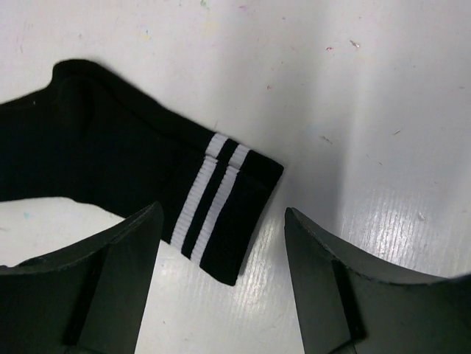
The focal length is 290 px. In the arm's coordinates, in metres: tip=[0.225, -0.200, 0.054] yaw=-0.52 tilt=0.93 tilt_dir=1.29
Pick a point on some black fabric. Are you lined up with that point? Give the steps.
Black fabric: pixel (85, 139)
Spot straight below the gripper: (243, 207)
Gap right in the image ≈ -0.130 m
Gap up in the image ≈ 0.049 m
Image right, in the arm's axes = (cos(yaw), sin(yaw)) = (cos(-0.52), sin(-0.52)) = (0.868, -0.497)
Image up, in the arm's axes = (-sin(yaw), cos(yaw)) = (0.497, 0.868)
Move = gap right × image right + gap up × image up = -0.130 × (0.868, -0.497) + 0.049 × (0.497, 0.868) = (-0.088, 0.107) m
Target = tip + move = (0.225, -0.200) + (-0.088, 0.107) = (0.137, -0.093) m
Length of the move = √((-0.088)² + 0.107²) = 0.139 m
Lined up (within 0.02 m)? 0.139 ≥ 0.02, so no
